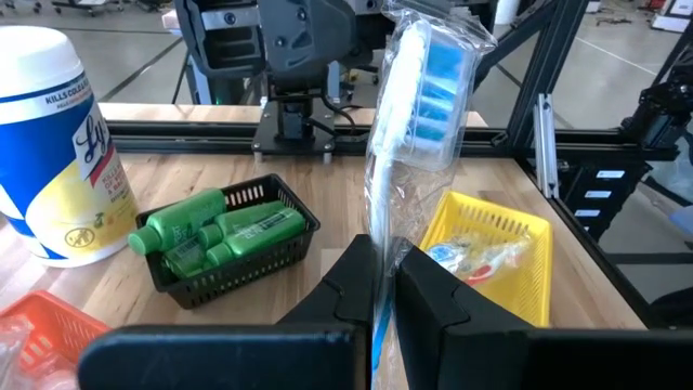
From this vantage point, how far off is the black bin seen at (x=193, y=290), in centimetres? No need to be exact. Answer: ~31 cm.
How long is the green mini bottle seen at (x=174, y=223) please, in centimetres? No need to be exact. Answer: ~10 cm.
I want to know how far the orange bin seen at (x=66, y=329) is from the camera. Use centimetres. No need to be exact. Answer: ~27 cm.
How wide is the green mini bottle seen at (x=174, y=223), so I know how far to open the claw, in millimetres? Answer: ~34 mm.
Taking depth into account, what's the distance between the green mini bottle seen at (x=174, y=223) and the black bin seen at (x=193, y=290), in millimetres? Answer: ~64 mm.
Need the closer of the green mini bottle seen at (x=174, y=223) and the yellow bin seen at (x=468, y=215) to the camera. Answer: The green mini bottle.
